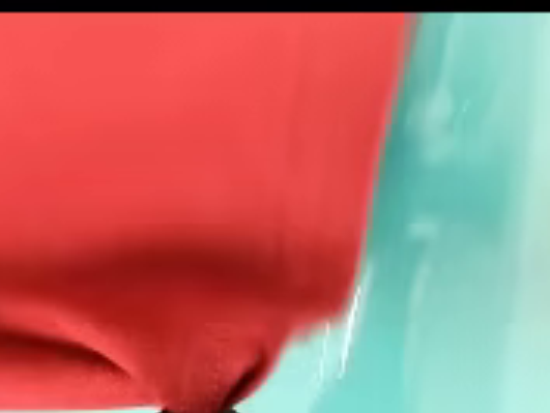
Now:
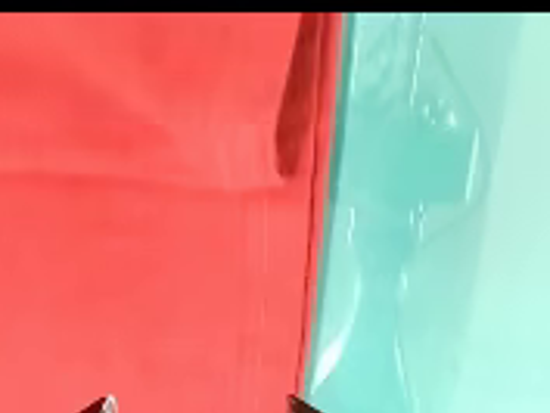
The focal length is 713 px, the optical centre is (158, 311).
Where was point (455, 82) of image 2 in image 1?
out of view
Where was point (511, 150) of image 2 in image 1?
out of view
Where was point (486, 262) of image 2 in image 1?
out of view
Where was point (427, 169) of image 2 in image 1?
out of view
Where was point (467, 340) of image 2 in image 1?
out of view
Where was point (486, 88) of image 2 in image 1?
out of view
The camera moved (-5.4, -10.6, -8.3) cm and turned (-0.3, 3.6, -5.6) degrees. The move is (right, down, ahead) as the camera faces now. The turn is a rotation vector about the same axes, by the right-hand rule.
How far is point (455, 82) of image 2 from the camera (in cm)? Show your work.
Same point in image 1: out of view, so can't triangulate
Estimated depth ≈ 24.1 cm
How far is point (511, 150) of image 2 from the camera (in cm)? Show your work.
Same point in image 1: out of view, so can't triangulate
Estimated depth ≈ 24.7 cm
